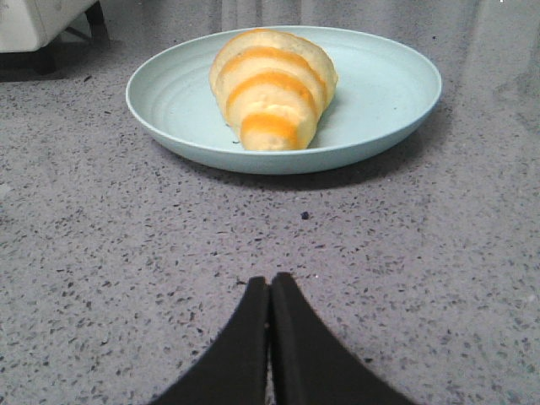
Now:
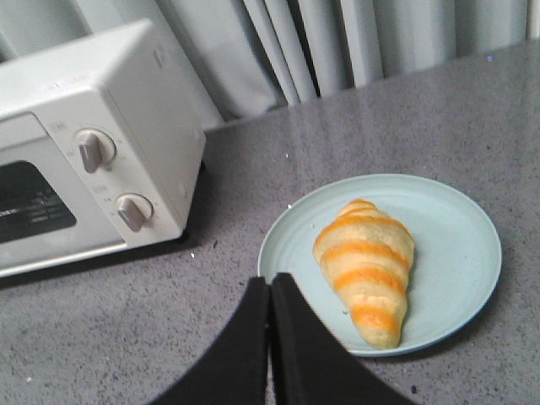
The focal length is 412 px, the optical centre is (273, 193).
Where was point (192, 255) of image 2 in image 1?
[53, 84]
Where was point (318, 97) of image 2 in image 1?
out of view
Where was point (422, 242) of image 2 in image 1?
[346, 93]
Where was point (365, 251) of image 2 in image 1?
[276, 56]
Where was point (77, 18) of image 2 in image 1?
out of view
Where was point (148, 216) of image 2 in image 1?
out of view
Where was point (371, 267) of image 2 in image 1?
[280, 72]
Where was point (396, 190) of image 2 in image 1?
[327, 47]
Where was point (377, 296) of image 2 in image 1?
[280, 105]
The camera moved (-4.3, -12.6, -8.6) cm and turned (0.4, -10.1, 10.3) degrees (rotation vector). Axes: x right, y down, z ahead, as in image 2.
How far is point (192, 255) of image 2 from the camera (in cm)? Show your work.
In image 1: (53, 84)
Lens distortion: small
Without the rotation = (53, 84) rotated by (-0.4, 10.1, -10.3) degrees = (125, 127)
Disparity in y = 127 − 255 = -128 px
Pixels from centre = 127 − 193 = -66 px
Depth = (focal length × move down − pixels from centre × move ahead) ÷ disparity = (412 × (-12.6) − (-66) × (-8.6)) ÷ (-128) = (-5191.2 − 567.6) ÷ (-128) = -5758.8 ÷ (-128) = 45.0 cm
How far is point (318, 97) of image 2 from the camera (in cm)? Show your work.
In image 1: out of view, so can't triangulate
Depth by eye ≈ 69.5 cm
